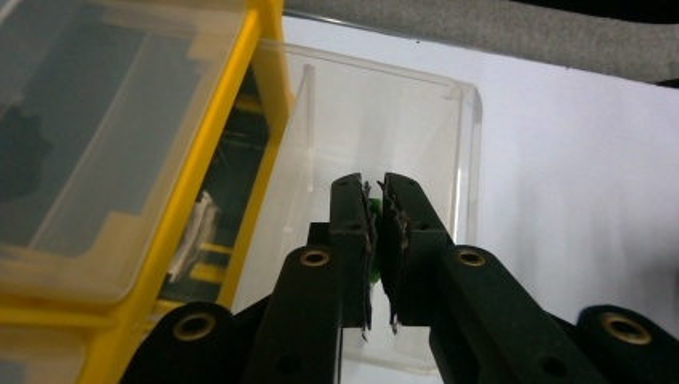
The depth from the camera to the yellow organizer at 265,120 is 216 mm.
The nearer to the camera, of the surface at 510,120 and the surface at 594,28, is the surface at 510,120.
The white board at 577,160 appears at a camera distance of 257 mm.
